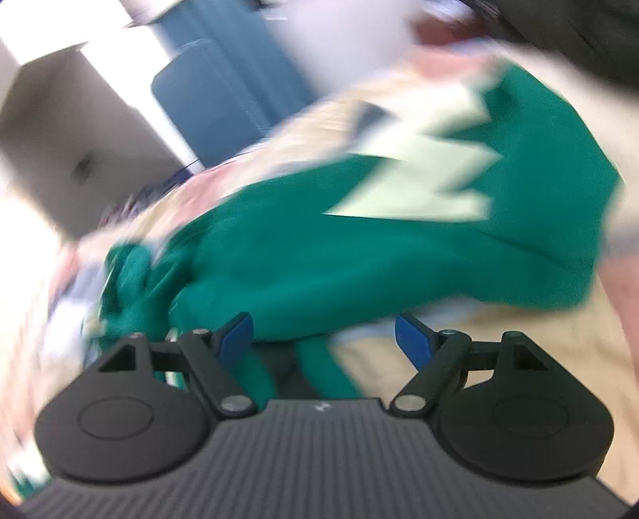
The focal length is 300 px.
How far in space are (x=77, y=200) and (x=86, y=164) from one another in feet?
0.716

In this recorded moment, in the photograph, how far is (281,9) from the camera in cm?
148.2

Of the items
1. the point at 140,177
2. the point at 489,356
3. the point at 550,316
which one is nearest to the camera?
the point at 489,356

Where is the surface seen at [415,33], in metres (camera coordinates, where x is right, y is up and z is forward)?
(0.666, 1.610, 1.683)

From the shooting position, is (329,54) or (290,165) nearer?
(290,165)

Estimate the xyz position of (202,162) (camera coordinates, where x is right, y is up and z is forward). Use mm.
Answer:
(-583, 422, 1277)

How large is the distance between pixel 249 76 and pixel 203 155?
0.911 m

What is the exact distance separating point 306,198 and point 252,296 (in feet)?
0.365

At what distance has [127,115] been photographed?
102.8cm

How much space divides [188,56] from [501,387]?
1.354 m

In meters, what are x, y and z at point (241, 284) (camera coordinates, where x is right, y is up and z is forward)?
(-0.083, -0.033, 0.287)

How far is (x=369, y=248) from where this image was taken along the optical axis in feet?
0.770

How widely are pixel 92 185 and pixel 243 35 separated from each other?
1333 millimetres

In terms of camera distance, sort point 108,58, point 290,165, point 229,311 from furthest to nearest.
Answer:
point 108,58
point 290,165
point 229,311

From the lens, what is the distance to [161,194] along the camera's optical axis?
1.222 metres

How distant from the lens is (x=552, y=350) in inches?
5.33

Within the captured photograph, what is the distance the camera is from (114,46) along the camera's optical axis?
90.4 centimetres

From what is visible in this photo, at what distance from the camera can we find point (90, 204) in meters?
1.099

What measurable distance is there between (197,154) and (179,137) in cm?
12.7

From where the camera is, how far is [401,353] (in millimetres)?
191

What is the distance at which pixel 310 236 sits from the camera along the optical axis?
27.8cm

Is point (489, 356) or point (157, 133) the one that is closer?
point (489, 356)

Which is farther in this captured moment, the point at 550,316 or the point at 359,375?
the point at 359,375
